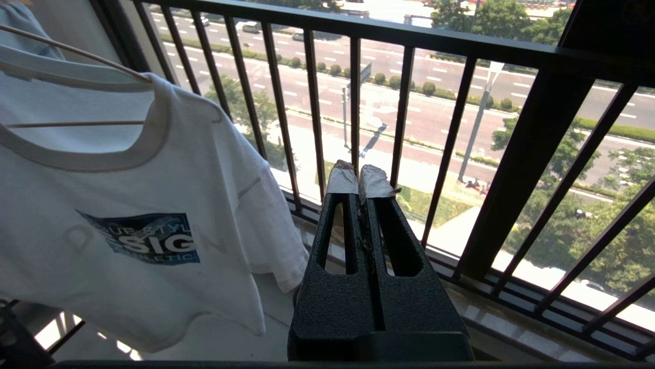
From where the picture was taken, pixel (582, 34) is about 56 cm away.
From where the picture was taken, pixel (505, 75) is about 66 cm away.
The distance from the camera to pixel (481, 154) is 81 cm.
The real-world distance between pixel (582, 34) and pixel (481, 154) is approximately 32 cm.
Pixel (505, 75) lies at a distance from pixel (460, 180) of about 31 cm.
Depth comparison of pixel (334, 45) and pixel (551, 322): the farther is pixel (551, 322).
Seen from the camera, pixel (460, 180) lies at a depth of 90 cm.
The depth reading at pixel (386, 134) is 93 cm.
